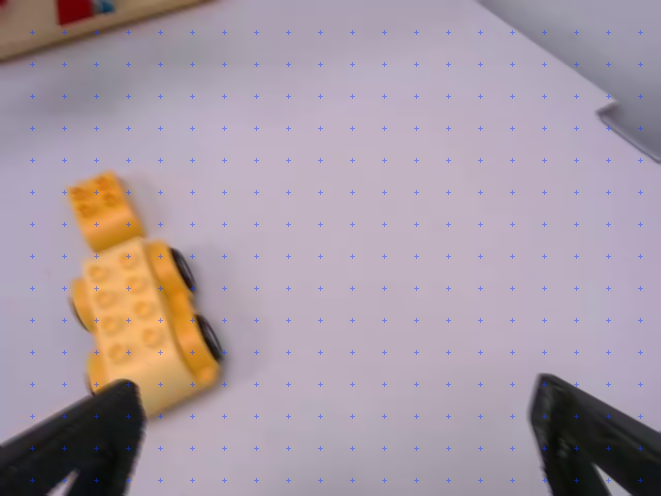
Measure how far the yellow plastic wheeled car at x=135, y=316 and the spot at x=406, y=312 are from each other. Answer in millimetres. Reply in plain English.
Best guess: 146mm.
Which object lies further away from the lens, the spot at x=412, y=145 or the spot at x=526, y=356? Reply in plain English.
The spot at x=412, y=145 is farther.
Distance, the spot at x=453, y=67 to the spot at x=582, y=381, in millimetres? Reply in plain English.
~272mm
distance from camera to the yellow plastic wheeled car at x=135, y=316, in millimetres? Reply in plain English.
Maybe 198mm.
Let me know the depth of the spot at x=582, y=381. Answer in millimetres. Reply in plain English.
It's roughly 217mm from the lens.
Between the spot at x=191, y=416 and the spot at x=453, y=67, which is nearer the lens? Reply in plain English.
Should be the spot at x=191, y=416.
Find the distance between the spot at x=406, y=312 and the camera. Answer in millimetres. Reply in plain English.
Its depth is about 240mm.
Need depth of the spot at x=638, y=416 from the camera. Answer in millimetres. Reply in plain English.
Estimated at 208mm.
